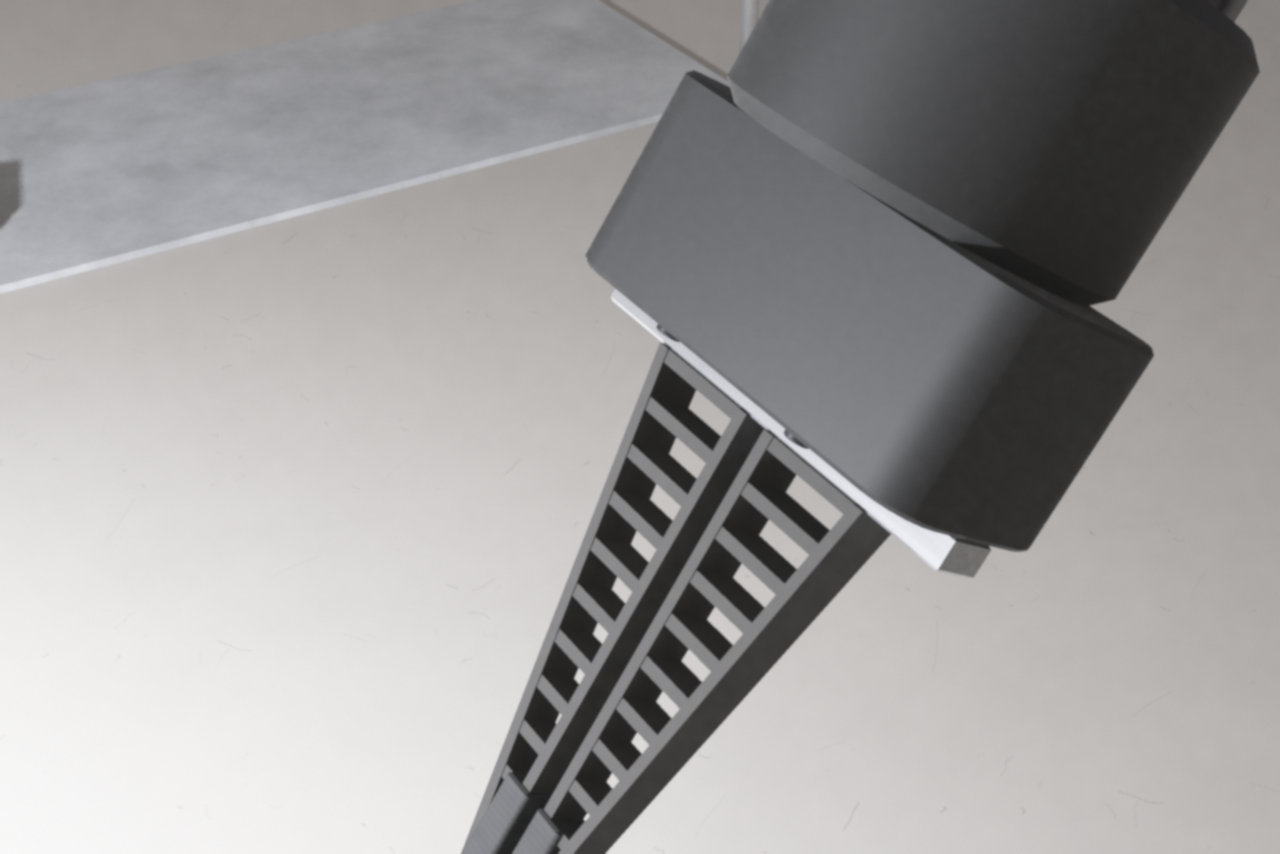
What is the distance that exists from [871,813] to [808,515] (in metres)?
0.521

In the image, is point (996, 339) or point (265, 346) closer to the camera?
point (996, 339)

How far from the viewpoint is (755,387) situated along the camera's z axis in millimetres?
276

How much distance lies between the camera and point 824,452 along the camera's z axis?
26.5 centimetres

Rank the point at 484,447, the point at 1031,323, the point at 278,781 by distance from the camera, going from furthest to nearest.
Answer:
the point at 484,447, the point at 278,781, the point at 1031,323

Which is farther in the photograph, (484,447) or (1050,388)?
(484,447)

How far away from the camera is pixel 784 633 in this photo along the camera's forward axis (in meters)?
0.291

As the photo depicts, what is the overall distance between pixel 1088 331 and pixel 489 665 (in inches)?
24.93

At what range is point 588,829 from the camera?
30.5 cm

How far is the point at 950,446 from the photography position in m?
0.255

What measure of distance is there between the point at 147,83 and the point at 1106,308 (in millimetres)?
737

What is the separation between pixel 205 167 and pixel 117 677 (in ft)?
1.704

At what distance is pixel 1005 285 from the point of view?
0.819ft

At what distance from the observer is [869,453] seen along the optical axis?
25.9cm

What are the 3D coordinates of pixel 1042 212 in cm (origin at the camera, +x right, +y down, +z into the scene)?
(5.7, -3.0, 25.5)

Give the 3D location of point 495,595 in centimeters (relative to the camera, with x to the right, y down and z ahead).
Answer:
(-7.2, 8.4, 90.3)

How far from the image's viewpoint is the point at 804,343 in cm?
27.1

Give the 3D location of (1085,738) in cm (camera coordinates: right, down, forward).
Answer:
(20.4, 14.2, 82.7)

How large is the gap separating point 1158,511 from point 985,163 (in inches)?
29.84

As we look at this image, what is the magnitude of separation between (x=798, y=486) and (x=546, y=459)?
0.457ft

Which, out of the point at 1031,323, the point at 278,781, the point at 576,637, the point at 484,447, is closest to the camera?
the point at 1031,323

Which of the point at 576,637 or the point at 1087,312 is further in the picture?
the point at 576,637

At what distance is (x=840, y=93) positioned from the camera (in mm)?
257
